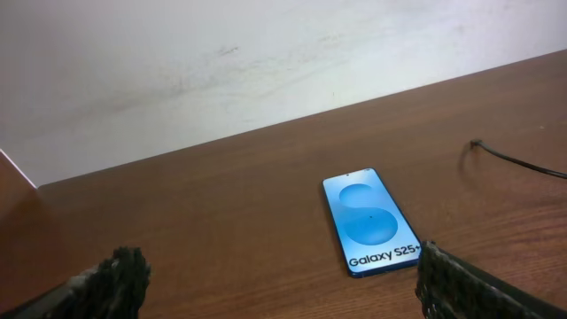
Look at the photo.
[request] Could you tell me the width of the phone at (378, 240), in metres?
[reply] 0.075 m
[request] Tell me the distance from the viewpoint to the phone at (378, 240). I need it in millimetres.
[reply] Close to 292 mm.
